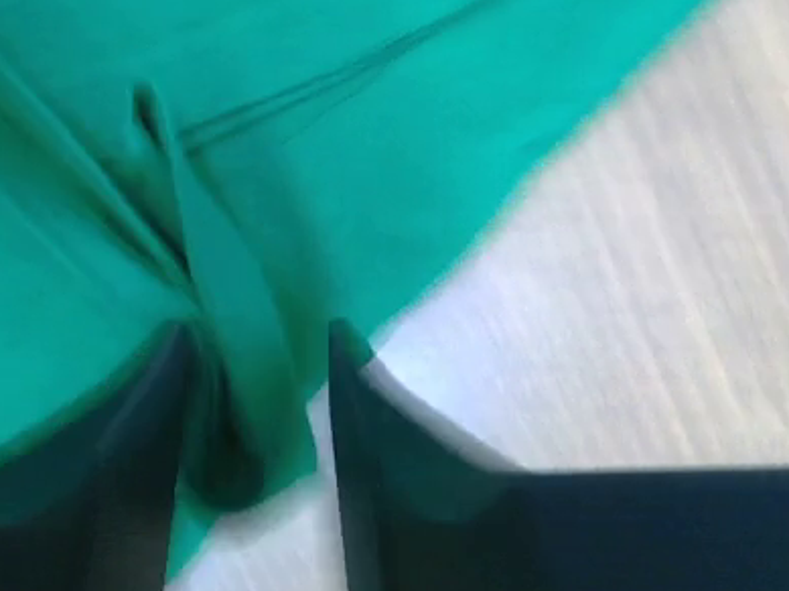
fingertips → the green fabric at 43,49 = 8.6 cm.
